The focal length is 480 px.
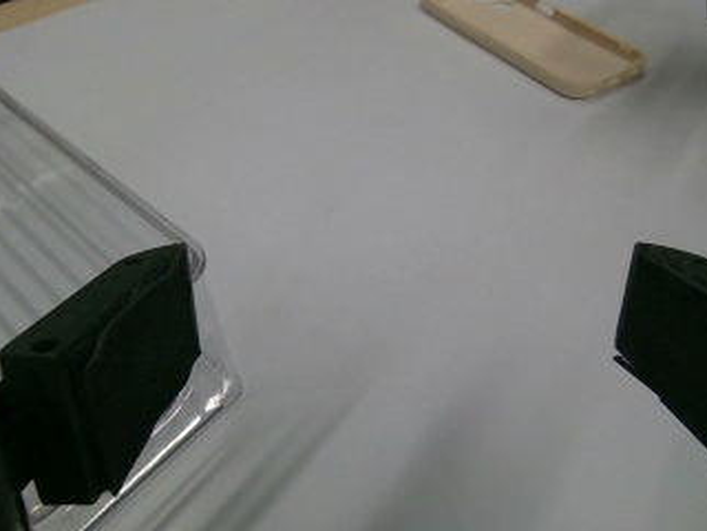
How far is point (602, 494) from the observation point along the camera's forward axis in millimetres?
158

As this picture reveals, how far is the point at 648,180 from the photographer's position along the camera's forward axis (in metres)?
0.259

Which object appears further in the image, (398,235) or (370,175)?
(370,175)

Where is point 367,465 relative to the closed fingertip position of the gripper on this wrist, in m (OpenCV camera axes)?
(-0.010, 0.062, 0.053)

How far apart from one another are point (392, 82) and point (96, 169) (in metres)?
0.186

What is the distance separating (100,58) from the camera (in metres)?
0.333

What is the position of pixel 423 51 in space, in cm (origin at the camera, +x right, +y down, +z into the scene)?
(5.1, -15.4, 34.4)

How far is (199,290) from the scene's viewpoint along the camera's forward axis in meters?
0.212

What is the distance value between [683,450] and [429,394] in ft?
0.308

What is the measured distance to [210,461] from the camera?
16.7 cm

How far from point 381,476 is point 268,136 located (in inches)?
7.76

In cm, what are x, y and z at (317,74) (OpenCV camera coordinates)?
(-2.4, -12.8, 32.3)

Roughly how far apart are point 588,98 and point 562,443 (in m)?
0.239

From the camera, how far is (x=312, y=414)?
0.580ft

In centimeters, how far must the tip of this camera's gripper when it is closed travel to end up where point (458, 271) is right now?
11.1

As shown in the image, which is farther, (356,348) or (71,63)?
(71,63)

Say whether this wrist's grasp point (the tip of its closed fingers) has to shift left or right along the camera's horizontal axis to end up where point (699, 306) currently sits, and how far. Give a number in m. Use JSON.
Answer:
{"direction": "right", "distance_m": 0.039}

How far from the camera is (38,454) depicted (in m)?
0.066

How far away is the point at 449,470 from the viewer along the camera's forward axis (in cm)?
16.4

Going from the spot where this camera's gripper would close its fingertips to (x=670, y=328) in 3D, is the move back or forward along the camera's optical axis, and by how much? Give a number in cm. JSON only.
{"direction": "back", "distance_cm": 3.4}

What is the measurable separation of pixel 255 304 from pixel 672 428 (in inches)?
6.73

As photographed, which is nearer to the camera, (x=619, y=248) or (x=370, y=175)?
(x=619, y=248)

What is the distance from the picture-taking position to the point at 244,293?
0.693 ft

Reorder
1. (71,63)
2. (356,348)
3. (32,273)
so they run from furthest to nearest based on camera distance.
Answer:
1. (71,63)
2. (32,273)
3. (356,348)

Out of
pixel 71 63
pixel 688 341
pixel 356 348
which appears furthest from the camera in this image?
pixel 71 63

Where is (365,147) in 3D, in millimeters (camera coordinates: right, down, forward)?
(7, -68, 275)

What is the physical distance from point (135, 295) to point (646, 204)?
0.849 feet
